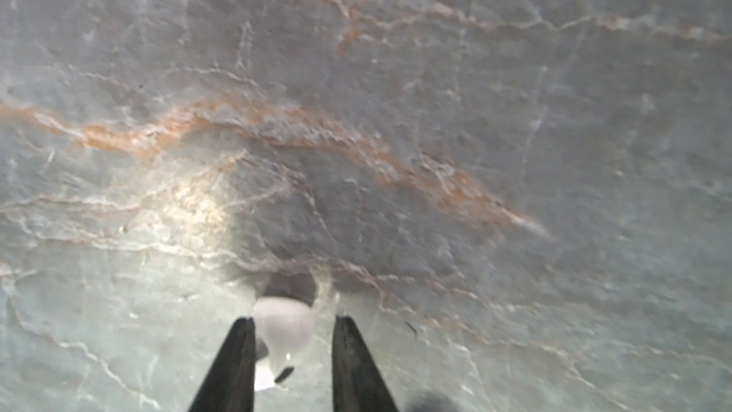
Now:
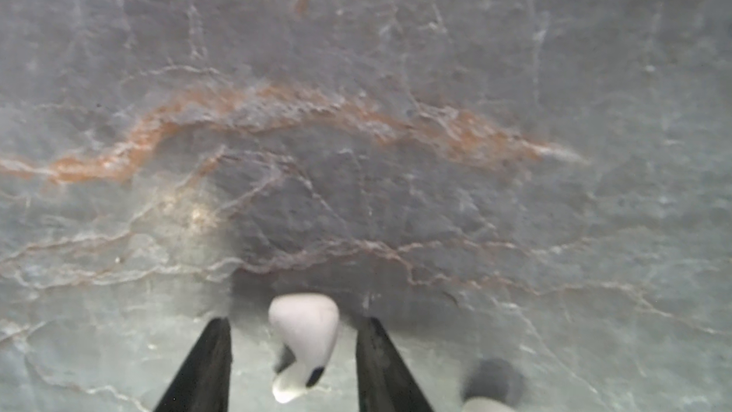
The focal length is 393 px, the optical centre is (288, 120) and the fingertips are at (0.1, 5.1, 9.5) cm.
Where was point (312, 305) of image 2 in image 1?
[293, 310]
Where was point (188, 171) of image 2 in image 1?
[207, 165]
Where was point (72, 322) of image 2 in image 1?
[63, 276]
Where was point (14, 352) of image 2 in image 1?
out of view
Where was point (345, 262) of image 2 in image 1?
[327, 277]
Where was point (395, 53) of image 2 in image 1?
[413, 108]
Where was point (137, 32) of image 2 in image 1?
[193, 32]
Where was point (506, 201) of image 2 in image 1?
[478, 256]
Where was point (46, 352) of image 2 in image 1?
[30, 298]
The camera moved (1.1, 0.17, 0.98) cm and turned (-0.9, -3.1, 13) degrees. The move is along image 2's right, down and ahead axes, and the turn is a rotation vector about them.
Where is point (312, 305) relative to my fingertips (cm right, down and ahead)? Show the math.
Match in image 1: (293, 310)
Lens distortion: small, but non-square pixels can throw off triangulation
Depth by eye ≈ 9.8 cm
Right of the camera ≈ 0.6 cm
Down from the camera ≈ 4.3 cm
From the fingertips = (right, down, depth) − fingertips = (0.6, 4.3, 9.8) − (0.1, 5.1, 9.5) = (0.5, -0.8, 0.3) cm
Between the fingers? maybe
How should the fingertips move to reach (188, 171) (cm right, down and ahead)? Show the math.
Match in image 1: (207, 165)
Lens distortion: small
Without the rotation = (207, 165) rotated by (0.9, 3.1, -13) degrees = (240, 173)
Shift in x = 240 − 188 = 52 px
Pixels from centre = 240 − 288 = -48 px
Depth = (focal length × move right − pixels from centre × move ahead) / shift = (393 × 1.1 − (-48) × 0.98) / 52 = (432.3 − (-47.04)) / 52 = 479.34 / 52 = 9.2 cm
Right of the camera = (x − centre x) × depth / focal length = (188 − 288) × 9.2 / 393 = -2.3 cm
Down from the camera = (y − centre y) × depth / focal length = (171 − 120) × 9.2 / 393 = 1.2 cm
From the fingertips = (right, down, depth) − fingertips = (-2.3, 1.2, 9.2) − (0.1, 5.1, 9.5) = (-2.4, -3.9, -0.3) cm
Between the fingers? no
